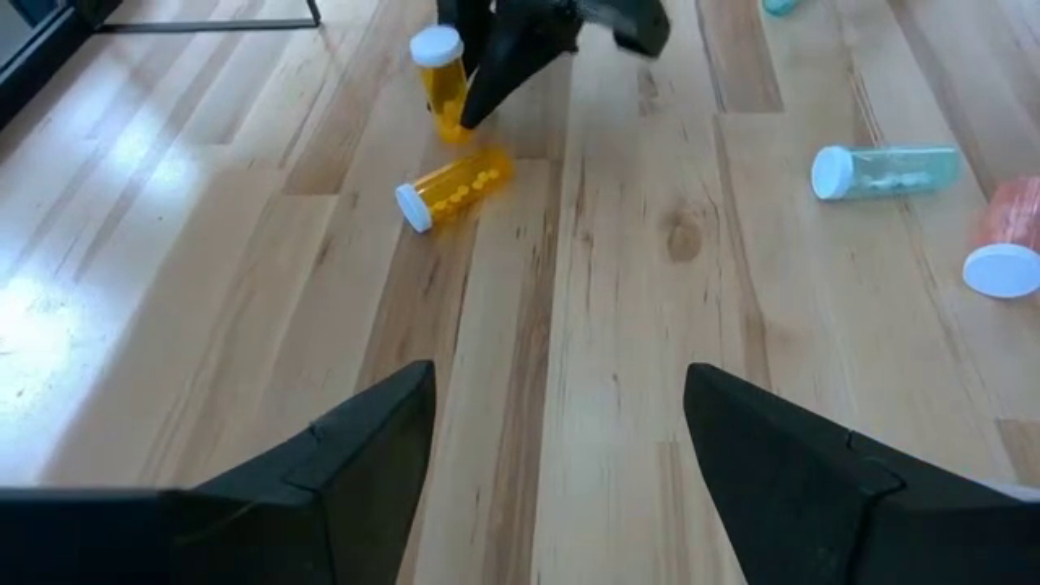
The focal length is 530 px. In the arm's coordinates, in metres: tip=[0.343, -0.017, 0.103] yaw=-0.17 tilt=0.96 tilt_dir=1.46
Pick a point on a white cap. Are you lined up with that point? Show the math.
White cap: at (1001, 265)
Where the gripper would land, going straight down: (578, 518)
Gap right in the image ≈ 0.194 m
Gap up in the image ≈ 0.096 m
Image right, in the arm's axes = (cos(yaw), sin(yaw)) = (cos(-0.17), sin(-0.17)) = (0.986, -0.169)
Image up, in the arm's axes = (-sin(yaw), cos(yaw)) = (0.169, 0.986)
Move = gap right × image right + gap up × image up = 0.194 × (0.986, -0.169) + 0.096 × (0.169, 0.986) = (0.208, 0.062) m
Target = tip + move = (0.343, -0.017) + (0.208, 0.062) = (0.551, 0.045) m
Length of the move = √(0.208² + 0.062²) = 0.217 m
Lined up (within 0.02 m)? 0.217 ≥ 0.02, so no
